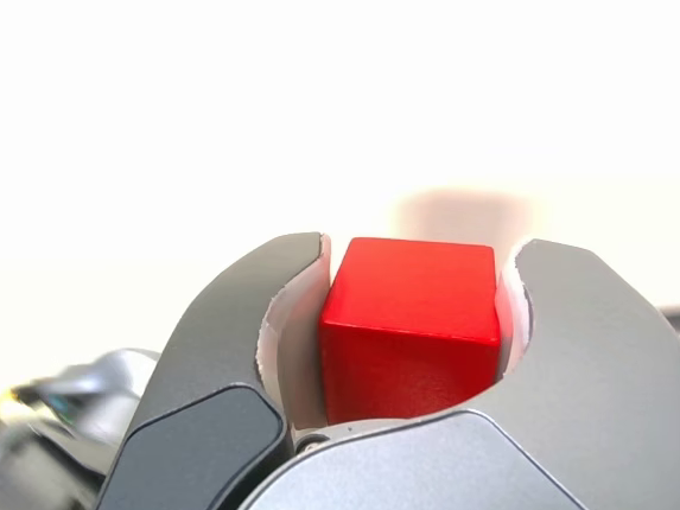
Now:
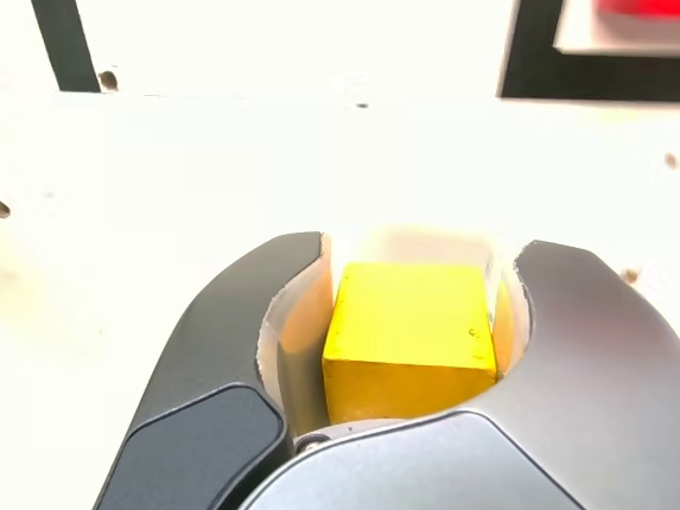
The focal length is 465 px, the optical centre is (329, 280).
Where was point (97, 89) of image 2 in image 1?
hidden
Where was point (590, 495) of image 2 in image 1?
on the gripper
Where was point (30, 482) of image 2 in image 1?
out of view
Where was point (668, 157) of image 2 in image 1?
out of view
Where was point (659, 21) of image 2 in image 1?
out of view
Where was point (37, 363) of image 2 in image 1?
out of view
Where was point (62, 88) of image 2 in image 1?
hidden
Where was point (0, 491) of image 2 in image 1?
out of view
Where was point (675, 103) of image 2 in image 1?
out of view
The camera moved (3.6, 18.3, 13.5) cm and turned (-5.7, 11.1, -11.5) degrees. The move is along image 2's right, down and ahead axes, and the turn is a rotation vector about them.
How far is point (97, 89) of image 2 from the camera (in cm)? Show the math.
In image 1: hidden, so can't triangulate
Depth ≈ 20.3 cm
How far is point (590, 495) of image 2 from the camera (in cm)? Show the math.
In image 1: it moves with the camera, so can't triangulate
Depth ≈ 5.2 cm
